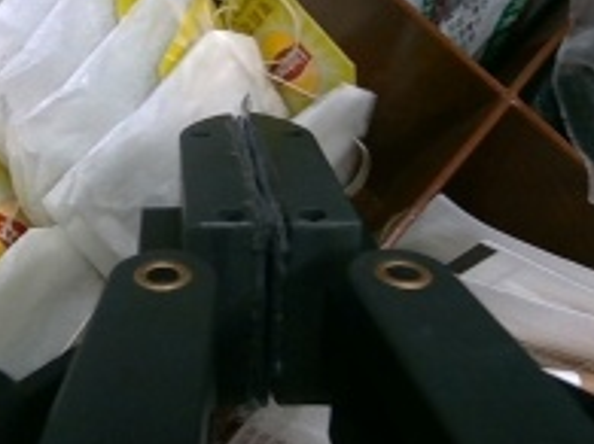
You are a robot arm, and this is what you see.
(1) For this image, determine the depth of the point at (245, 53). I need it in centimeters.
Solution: 12.9
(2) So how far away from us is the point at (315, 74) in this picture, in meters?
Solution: 0.134
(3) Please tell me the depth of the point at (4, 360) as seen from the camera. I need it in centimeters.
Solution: 10.1
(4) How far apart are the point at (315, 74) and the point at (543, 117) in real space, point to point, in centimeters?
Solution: 4.2
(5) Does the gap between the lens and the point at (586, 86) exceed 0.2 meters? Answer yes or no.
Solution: No
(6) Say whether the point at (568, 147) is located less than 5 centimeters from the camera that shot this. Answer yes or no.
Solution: No
